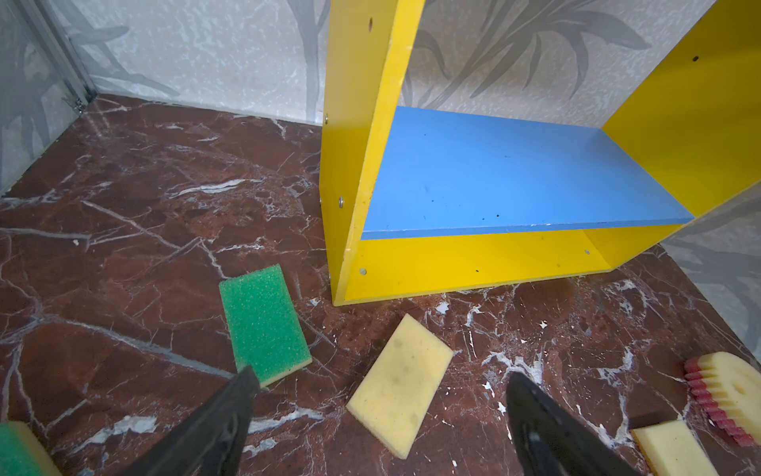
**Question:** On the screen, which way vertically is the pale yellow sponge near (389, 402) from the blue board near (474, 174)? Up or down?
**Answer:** Down

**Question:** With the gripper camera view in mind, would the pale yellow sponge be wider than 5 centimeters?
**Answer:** Yep

